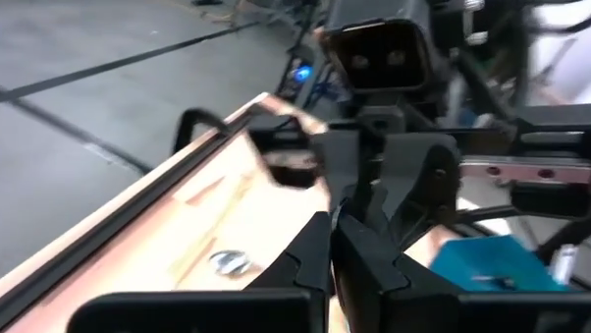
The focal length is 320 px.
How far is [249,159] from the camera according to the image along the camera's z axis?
621 mm

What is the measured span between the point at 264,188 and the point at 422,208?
0.432 metres

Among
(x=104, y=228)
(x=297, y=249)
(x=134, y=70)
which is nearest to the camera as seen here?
(x=297, y=249)

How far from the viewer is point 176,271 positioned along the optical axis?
0.386 meters

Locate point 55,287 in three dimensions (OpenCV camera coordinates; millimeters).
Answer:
(-243, 122, 322)

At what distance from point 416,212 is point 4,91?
2.219 metres

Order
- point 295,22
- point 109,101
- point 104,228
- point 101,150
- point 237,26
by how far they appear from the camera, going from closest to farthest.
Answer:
point 104,228
point 101,150
point 109,101
point 237,26
point 295,22

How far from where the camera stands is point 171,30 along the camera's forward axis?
316.6cm

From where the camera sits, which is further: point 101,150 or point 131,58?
point 131,58

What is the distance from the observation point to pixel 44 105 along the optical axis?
1.713 meters

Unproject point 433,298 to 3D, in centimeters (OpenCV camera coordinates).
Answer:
(1.8, 1.7, 4.1)

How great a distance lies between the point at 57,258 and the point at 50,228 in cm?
114.4

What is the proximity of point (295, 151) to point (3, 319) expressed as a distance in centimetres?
30.1

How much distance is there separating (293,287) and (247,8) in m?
5.221

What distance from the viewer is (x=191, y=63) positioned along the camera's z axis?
110.37 inches

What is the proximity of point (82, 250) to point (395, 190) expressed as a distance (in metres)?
0.354

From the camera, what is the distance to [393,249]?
0.076 metres

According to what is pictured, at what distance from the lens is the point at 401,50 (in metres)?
0.152

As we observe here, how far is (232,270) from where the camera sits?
1.363ft

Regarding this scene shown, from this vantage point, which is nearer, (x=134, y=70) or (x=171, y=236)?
(x=171, y=236)

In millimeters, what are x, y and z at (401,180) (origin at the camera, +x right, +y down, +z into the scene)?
(48, 6, 144)

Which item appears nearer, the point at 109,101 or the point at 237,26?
the point at 109,101

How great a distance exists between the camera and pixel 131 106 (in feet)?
6.565
